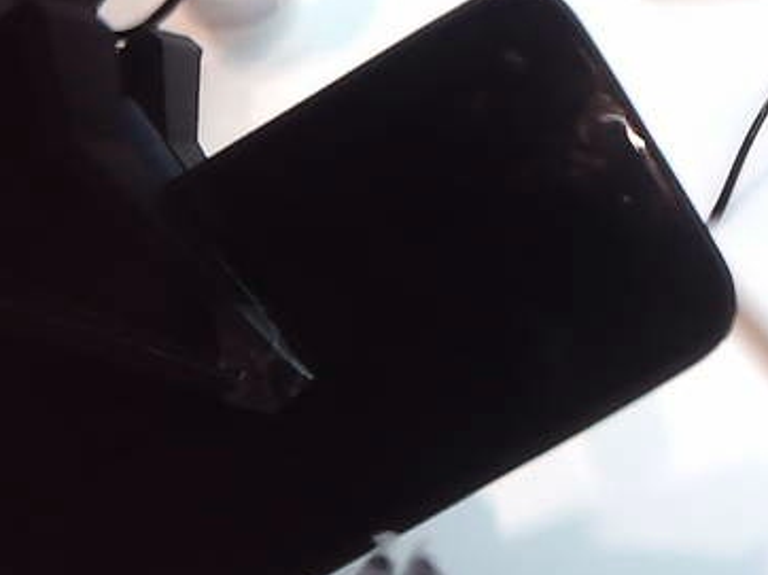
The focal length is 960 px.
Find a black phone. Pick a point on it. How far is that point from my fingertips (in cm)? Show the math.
Where the fingertips would meet: at (393, 565), depth ~ 9.6 cm
Black phone: at (463, 230), depth ~ 16.1 cm
Ahead = object depth - fingertip depth = 16.1 - 9.6 = 6.5 cm
Right of the fingertips ~ 0.6 cm
Down from the fingertips ~ -3.0 cm
Total distance = sqrt(ahead**2 + right**2 + down**2) = sqrt(6.5**2 + 0.6**2 + (-3.0)**2) = 7.2 cm
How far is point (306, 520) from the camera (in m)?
0.16
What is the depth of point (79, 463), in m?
0.17
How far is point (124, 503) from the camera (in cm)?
16.9
